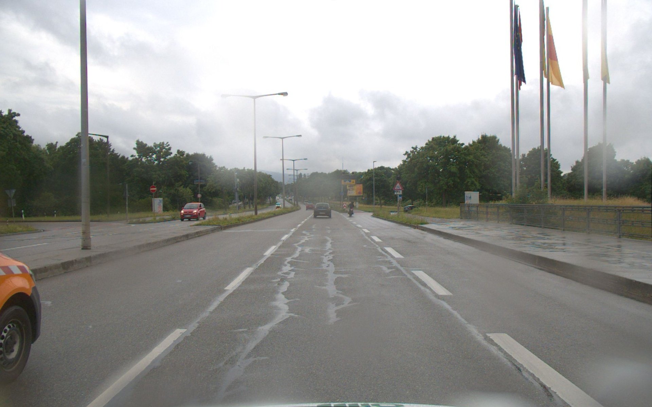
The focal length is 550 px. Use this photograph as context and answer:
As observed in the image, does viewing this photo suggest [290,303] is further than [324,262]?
No

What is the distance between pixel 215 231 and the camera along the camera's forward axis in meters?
25.0

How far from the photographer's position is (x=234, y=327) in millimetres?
6516

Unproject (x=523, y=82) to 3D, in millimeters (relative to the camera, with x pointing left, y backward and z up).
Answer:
(-18334, -52221, 10728)

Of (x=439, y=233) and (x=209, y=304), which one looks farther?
(x=439, y=233)

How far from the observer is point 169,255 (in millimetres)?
14615

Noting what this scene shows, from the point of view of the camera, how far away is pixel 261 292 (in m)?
9.07

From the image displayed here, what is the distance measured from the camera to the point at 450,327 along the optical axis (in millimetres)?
6742

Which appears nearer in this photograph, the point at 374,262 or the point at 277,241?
the point at 374,262

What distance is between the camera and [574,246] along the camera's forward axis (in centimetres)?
1546

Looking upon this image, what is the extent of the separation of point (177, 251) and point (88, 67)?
527 centimetres

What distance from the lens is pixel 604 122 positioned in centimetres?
5013

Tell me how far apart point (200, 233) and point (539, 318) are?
17.2 m

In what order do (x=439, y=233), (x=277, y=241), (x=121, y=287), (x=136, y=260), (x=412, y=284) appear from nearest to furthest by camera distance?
(x=121, y=287) < (x=412, y=284) < (x=136, y=260) < (x=277, y=241) < (x=439, y=233)

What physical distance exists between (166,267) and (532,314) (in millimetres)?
7724

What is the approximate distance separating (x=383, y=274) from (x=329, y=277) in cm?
129

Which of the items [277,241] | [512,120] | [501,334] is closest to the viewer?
[501,334]

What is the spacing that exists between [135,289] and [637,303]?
311 inches

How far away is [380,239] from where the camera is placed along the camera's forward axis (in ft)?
70.2

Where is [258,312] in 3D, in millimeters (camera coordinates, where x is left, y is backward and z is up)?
(993, -7501, -1469)

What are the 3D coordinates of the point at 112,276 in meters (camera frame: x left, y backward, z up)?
(4.20, -10.53, -1.40)

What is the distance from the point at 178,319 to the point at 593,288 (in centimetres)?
709

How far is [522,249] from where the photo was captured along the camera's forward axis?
15.3 meters
